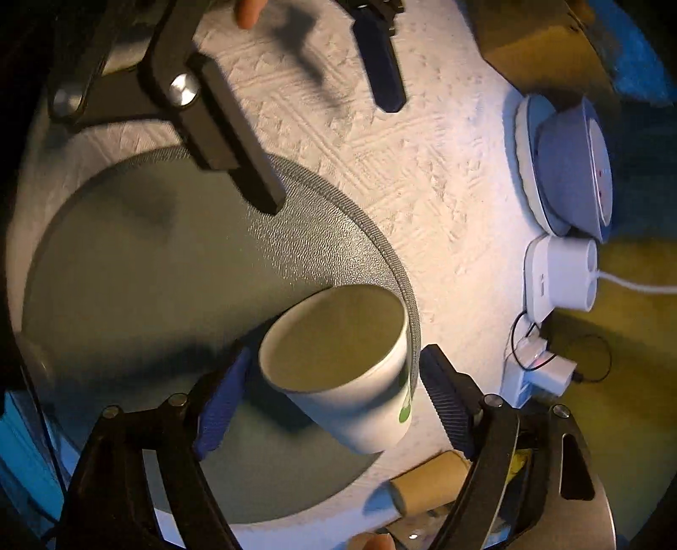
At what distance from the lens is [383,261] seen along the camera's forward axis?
0.162 m

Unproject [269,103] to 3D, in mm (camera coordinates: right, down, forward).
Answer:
(-37, -98, 120)

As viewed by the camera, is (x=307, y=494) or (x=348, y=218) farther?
(x=307, y=494)

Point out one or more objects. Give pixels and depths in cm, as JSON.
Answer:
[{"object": "cup", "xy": [338, 364], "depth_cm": 9.7}]

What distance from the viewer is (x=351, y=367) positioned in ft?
0.304

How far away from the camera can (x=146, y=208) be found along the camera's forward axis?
0.347 feet

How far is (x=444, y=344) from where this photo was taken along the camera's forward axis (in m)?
0.201

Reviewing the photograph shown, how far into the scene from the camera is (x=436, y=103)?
157 millimetres

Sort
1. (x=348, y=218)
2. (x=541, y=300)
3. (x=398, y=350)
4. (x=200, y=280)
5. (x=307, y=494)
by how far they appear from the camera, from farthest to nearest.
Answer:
(x=541, y=300)
(x=307, y=494)
(x=348, y=218)
(x=200, y=280)
(x=398, y=350)

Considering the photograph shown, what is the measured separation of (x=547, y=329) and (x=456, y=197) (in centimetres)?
25.7

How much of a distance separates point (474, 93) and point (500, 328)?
9.38 inches

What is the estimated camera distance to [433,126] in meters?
0.160

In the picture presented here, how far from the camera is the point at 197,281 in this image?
0.124 metres

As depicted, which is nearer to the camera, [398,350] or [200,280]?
[398,350]

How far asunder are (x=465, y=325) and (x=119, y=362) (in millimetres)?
264

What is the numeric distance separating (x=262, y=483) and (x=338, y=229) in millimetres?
206

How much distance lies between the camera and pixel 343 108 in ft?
0.445

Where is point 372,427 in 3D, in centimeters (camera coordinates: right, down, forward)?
(1.8, 7.0, 10.6)
